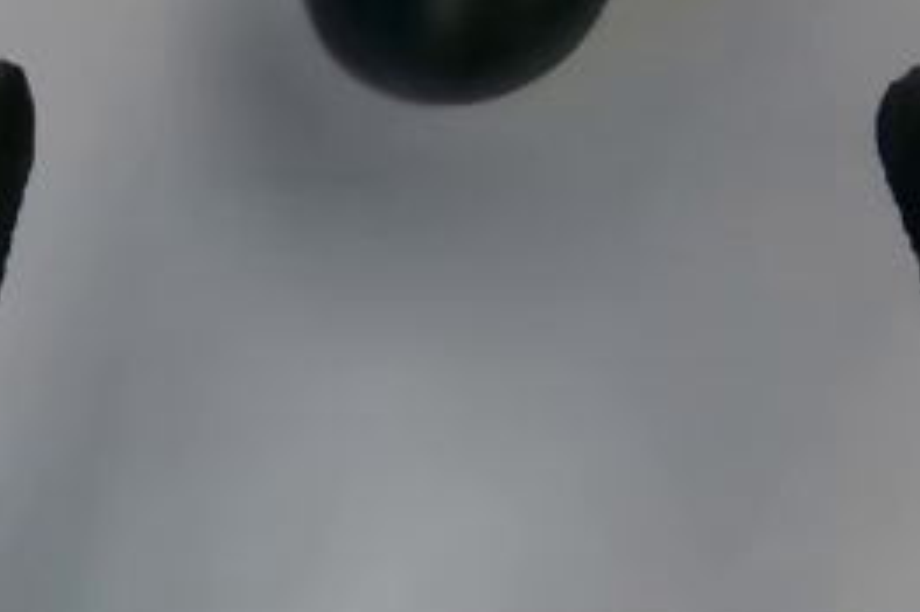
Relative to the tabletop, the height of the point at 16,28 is 0.000 metres.
